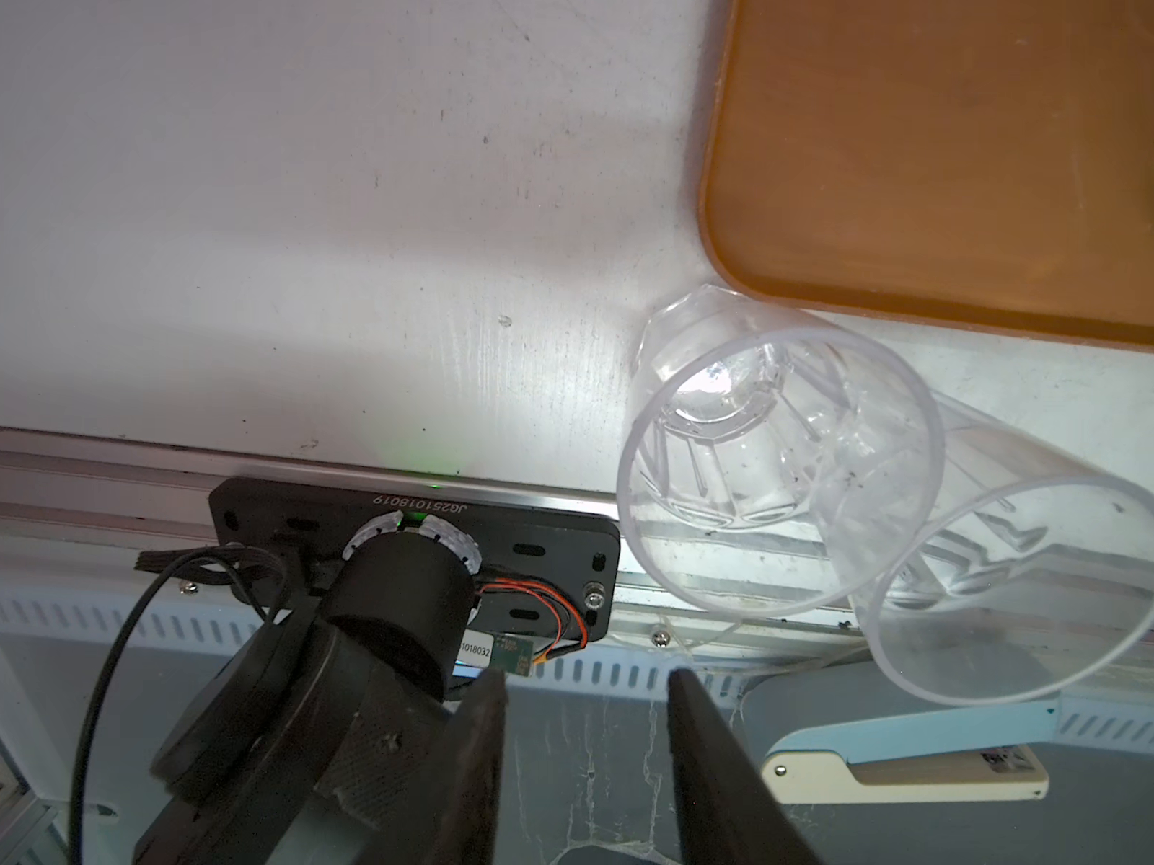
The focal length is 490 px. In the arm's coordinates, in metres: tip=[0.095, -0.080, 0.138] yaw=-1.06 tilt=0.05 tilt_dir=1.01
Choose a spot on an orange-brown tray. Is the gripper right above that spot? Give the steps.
Orange-brown tray: at (944, 151)
Spot straight below the gripper: (586, 416)
Error right in the picture ≈ 0.124 m
Error up in the picture ≈ 0.098 m
Picture right, in the arm's axes = (cos(yaw), sin(yaw)) = (cos(-1.06), sin(-1.06)) = (0.489, -0.872)
Picture up, in the arm's axes = (-sin(yaw), cos(yaw)) = (0.872, 0.489)
Move = error right × picture right + error up × picture up = 0.124 × (0.489, -0.872) + 0.098 × (0.872, 0.489) = (0.146, -0.060) m
Target = tip + move = (0.095, -0.080) + (0.146, -0.060) = (0.241, -0.140) m
Distance to move = √(0.146² + (-0.060)²) = 0.158 m
Lined up (within 0.02 m)? 0.158 ≥ 0.02, so no
